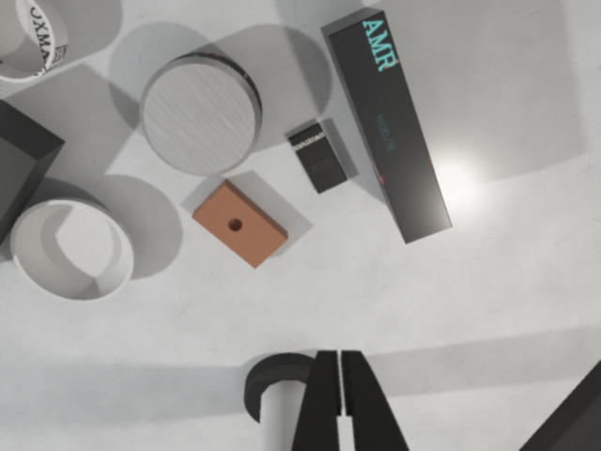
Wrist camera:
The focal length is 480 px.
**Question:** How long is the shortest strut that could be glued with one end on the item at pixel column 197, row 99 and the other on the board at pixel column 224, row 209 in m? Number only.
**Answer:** 0.014

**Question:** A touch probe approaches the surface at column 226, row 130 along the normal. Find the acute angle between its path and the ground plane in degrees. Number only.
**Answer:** 90

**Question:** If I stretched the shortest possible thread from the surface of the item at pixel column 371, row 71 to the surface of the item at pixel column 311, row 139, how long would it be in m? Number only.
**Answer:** 0.022

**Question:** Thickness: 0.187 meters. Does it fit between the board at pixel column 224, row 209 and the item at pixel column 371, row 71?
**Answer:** no

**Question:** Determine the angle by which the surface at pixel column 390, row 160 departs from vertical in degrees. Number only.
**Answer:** 90

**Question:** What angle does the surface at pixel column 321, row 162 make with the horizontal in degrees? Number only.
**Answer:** 0

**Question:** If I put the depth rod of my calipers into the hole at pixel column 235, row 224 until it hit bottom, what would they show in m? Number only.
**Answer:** 0.009

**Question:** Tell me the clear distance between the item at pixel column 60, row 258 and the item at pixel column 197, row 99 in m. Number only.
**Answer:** 0.068

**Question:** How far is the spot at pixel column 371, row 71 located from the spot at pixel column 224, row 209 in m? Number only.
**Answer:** 0.162

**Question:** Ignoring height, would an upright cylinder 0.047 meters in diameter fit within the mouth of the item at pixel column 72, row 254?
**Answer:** yes

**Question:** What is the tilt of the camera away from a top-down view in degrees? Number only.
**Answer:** 26

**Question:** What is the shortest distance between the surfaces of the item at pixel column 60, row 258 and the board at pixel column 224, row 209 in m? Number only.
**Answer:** 0.052

